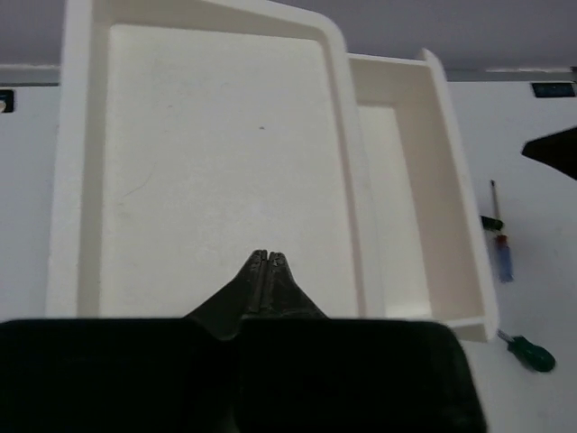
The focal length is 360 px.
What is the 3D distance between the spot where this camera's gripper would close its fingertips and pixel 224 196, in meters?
0.10

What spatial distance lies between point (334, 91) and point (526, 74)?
0.63 m

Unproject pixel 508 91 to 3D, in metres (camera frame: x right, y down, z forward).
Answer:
(0.428, -0.242, 0.659)

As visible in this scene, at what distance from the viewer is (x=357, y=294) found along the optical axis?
24.1 centimetres

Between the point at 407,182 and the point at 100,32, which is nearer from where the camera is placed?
the point at 100,32

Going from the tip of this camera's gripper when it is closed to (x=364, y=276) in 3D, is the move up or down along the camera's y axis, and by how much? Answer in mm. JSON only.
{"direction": "down", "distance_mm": 22}

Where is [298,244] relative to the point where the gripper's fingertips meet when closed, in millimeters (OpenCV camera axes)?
(17, 0, 96)

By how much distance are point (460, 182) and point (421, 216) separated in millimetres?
58

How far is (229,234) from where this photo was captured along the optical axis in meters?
0.24

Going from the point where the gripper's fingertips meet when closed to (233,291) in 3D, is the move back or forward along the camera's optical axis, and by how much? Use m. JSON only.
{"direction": "back", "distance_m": 0.052}

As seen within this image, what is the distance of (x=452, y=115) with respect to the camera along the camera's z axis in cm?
32.4

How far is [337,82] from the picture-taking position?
0.905 feet

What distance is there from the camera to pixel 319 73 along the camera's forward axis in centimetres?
28.3

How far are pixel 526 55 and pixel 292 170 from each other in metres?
0.66

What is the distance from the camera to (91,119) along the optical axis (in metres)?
0.22

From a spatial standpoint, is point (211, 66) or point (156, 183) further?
point (211, 66)

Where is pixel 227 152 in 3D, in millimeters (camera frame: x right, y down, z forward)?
(-38, -47, 250)

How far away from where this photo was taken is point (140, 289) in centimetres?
21.3

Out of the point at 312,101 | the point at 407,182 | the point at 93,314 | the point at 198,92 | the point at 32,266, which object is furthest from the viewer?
the point at 32,266

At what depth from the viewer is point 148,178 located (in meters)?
0.23

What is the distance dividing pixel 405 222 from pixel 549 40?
540 millimetres

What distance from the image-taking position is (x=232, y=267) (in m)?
0.23

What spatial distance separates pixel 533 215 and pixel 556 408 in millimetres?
299

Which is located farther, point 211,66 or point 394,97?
point 394,97

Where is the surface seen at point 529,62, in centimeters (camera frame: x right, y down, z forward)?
(48.1, -30.5, 67.9)

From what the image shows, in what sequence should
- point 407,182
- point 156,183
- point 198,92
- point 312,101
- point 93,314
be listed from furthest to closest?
1. point 407,182
2. point 312,101
3. point 198,92
4. point 156,183
5. point 93,314

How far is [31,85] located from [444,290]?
569 millimetres
